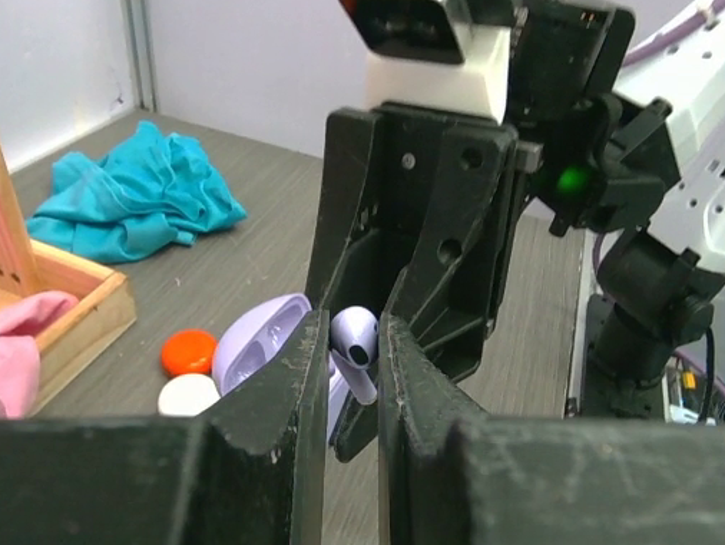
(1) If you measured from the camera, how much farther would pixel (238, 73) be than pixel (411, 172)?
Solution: Looks like 24.7 inches.
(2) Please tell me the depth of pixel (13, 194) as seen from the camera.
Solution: I'd estimate 18.3 inches.
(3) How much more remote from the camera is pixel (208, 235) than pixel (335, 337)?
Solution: That's about 19.8 inches.
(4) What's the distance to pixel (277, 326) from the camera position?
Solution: Looks like 7.3 inches.
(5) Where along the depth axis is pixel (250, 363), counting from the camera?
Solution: The camera is 6.9 inches from pixel (250, 363).
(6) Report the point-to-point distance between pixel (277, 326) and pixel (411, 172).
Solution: 3.2 inches or so.
